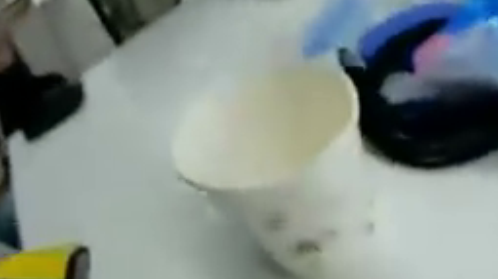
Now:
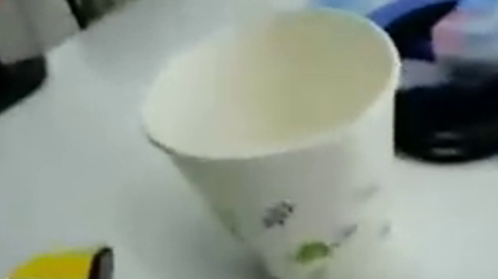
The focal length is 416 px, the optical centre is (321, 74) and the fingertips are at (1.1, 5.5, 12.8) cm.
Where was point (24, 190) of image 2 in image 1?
[73, 204]
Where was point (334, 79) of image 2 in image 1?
[311, 118]
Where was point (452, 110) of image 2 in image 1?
[434, 122]
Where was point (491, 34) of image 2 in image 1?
[464, 58]
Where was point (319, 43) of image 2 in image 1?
[300, 91]
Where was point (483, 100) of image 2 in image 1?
[463, 112]
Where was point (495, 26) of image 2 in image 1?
[467, 51]
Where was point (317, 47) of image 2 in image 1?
[298, 94]
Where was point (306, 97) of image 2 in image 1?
[290, 133]
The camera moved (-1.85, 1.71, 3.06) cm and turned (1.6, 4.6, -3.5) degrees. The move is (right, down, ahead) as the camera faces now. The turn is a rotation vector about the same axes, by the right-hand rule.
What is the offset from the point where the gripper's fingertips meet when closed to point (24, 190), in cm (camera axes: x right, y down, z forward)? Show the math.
In image 1: (73, 204)
Lens distortion: too large to triangulate
Depth ≈ 21.8 cm
Right of the camera ≈ -19.9 cm
Down from the camera ≈ 7.7 cm
Offset = (right, down, depth) - fingertips = (-19.9, 7.7, 21.8) - (1.1, 5.5, 12.8) = (-21.0, 2.2, 9.0) cm
Between the fingers? no
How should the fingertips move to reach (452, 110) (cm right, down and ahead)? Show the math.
In image 1: (434, 122)
Lens distortion: small
Corrected for the turn = (434, 122) rotated by (-1.6, -4.6, 3.5) degrees = (396, 139)
Disparity in x = 396 - 452 = -56 px
Pixels from centre = 396 - 321 = 75 px
Depth = (focal length × move right - pixels from centre × move ahead) / disparity = (416 × (-1.85) - 75 × 3.06) / (-56) = (-769.6 - 229.5) / (-56) = -999.1 / (-56) = 17.8 cm
Right of the camera ≈ 5.8 cm
Down from the camera ≈ 1.6 cm
Offset = (right, down, depth) - fingertips = (5.8, 1.6, 17.8) - (1.1, 5.5, 12.8) = (4.7, -3.9, 5.0) cm
Between the fingers? no
